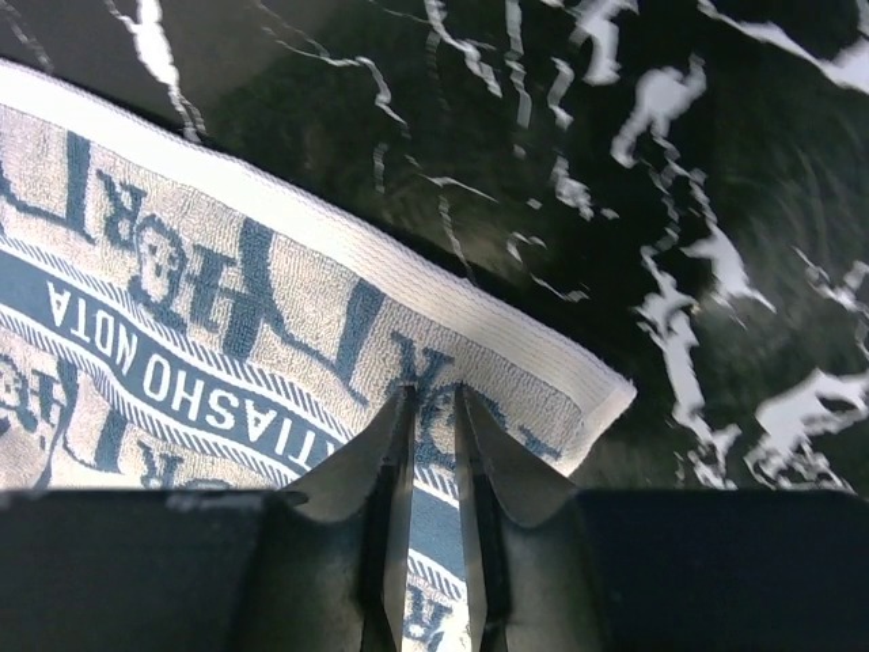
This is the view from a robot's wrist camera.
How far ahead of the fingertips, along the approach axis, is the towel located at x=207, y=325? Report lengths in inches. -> 1.2 inches
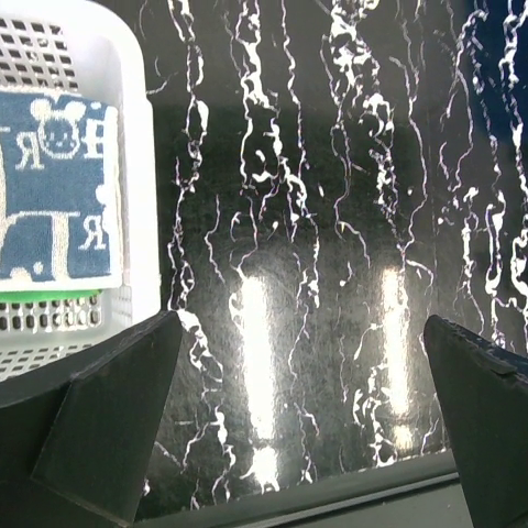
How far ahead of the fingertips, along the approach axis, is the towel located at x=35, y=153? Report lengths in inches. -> 5.9 inches
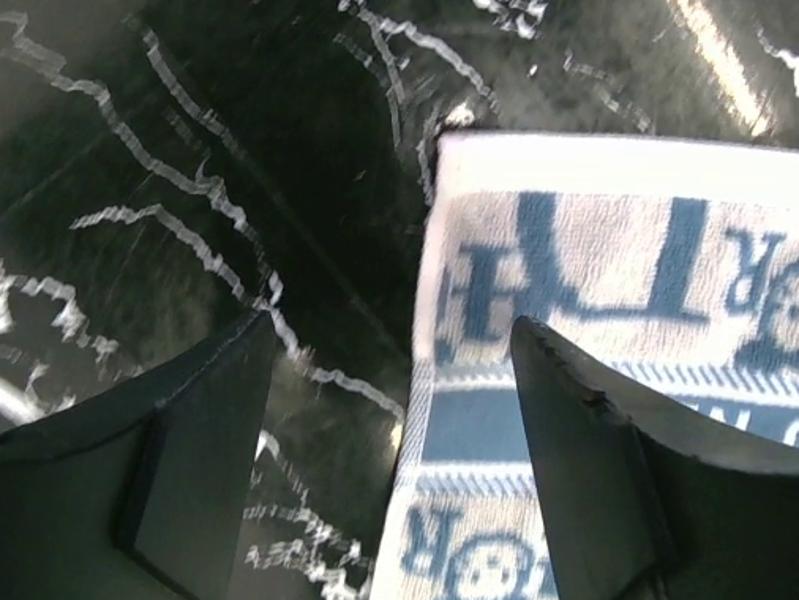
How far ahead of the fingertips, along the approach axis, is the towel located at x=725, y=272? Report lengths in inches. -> 0.8 inches
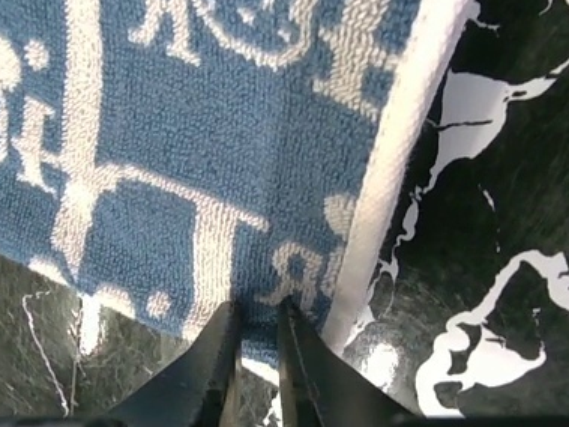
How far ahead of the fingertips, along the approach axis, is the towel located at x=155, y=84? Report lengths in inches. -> 1.1 inches
